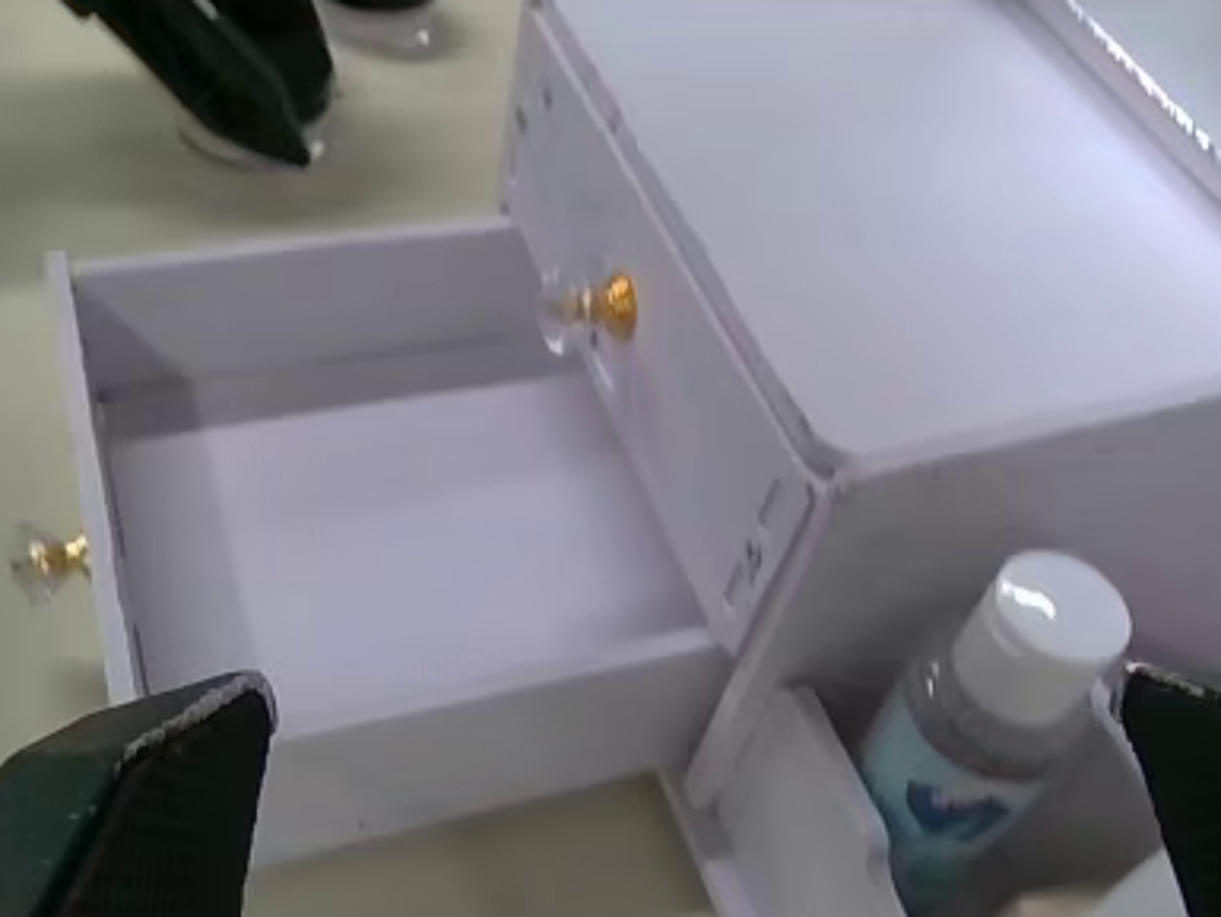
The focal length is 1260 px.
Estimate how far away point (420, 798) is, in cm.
26.5
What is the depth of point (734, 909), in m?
0.269
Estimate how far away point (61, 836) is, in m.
0.066
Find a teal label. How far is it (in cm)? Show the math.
Pixel: (943, 810)
Edges: (862, 775), (982, 852)
Span in the image = sqrt((982 - 862)^2 + (852 - 775)^2) = 143 px
Real span: about 2.6 cm
Depth = focal length * real span / span in the image = 1260 * 2.6 / 143 = 22.9 cm
